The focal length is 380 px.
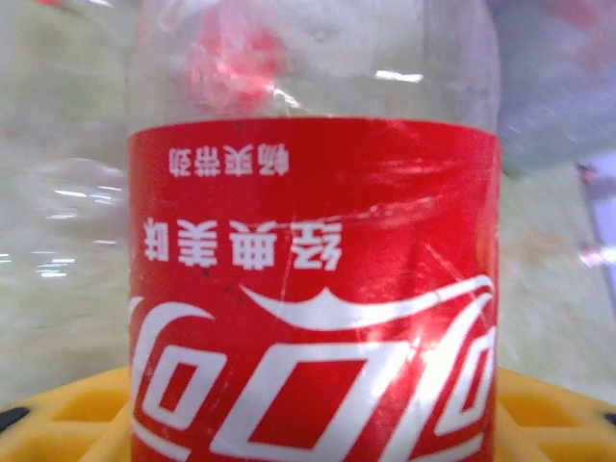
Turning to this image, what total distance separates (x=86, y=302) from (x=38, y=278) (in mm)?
24

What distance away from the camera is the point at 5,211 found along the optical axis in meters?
0.180

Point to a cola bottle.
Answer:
[313,289]

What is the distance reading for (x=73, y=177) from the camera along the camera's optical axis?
0.200 m

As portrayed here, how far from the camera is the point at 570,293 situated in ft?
1.695

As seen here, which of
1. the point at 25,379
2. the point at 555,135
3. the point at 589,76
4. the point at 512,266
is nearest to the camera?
the point at 25,379

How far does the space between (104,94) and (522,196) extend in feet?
1.608

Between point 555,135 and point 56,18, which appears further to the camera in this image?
point 555,135

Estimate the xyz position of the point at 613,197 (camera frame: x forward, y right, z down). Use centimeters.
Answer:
(65.6, 53.6, -5.8)

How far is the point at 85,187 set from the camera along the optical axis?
202 mm

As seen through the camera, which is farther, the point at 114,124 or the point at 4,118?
the point at 114,124

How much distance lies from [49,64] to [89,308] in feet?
0.444

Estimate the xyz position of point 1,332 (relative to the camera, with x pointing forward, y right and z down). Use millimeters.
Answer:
(169, -139, 46)

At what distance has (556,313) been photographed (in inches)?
18.92

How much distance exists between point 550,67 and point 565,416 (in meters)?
0.397

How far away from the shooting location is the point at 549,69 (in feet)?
1.193

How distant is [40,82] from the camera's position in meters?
0.201

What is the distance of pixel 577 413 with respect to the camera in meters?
0.067
